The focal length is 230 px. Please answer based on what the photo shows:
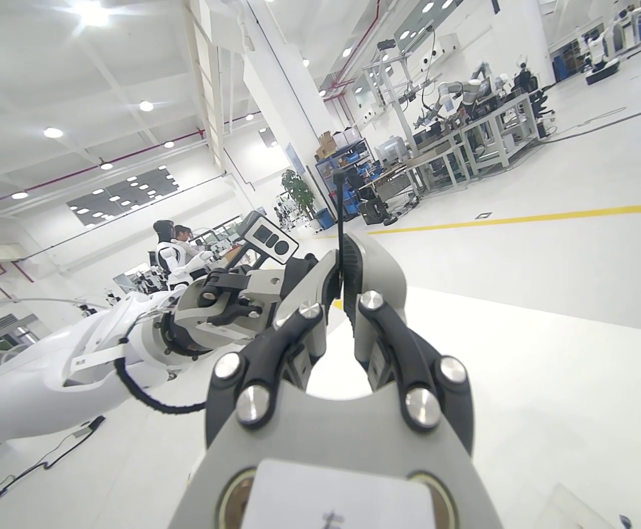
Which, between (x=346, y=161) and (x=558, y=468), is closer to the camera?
(x=558, y=468)

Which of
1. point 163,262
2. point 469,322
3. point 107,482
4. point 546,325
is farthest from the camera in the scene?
point 163,262

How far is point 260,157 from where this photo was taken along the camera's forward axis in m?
7.74

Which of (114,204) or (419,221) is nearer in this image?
(419,221)

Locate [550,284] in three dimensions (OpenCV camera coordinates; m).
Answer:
(1.161, 0.202, 1.234)

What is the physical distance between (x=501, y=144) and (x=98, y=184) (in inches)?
375.79

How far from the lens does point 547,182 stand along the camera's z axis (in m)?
2.25

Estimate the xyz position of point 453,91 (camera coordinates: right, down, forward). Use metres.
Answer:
(1.507, -2.070, 2.960)

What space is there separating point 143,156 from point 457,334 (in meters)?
9.35

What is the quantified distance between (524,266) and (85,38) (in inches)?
316.38

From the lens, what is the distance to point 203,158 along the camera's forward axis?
759.3 centimetres

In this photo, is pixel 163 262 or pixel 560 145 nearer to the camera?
pixel 163 262

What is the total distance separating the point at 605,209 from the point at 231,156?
8.43 m

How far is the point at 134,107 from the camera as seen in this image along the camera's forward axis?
6.05m

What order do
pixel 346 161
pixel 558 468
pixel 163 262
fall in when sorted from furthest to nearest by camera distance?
pixel 346 161 > pixel 163 262 > pixel 558 468

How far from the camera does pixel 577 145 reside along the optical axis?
267.9cm

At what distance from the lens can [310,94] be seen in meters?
5.30

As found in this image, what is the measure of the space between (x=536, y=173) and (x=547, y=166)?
15.6 centimetres

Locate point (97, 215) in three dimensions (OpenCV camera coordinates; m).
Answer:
(-6.744, -0.905, 6.234)

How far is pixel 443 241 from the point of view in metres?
2.29

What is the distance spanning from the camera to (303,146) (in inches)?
206.98

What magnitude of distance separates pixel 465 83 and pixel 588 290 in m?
3.05

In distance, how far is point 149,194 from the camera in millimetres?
6820
